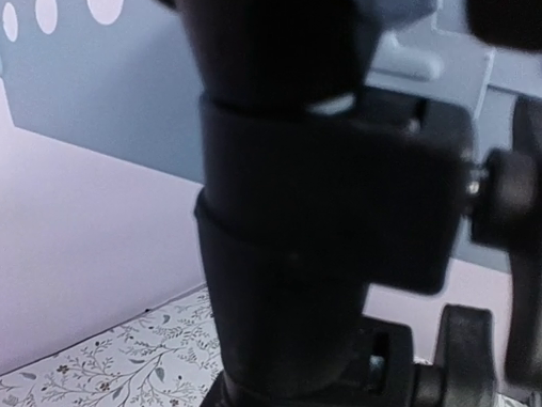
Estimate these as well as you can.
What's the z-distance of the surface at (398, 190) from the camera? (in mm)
38
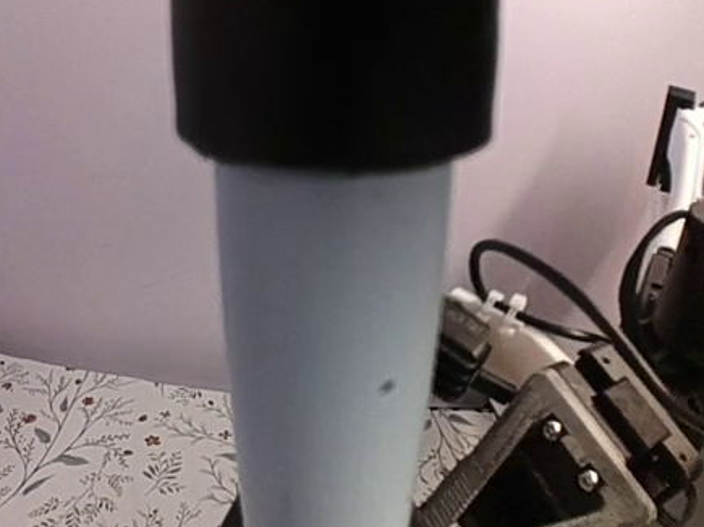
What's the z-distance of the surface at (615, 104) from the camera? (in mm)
562
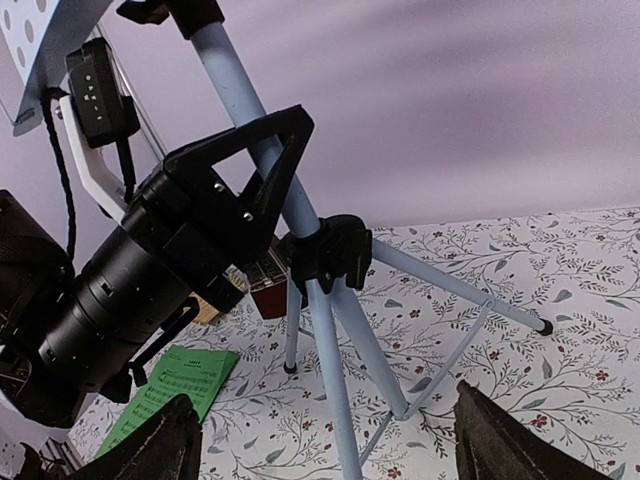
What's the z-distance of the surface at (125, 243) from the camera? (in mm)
147
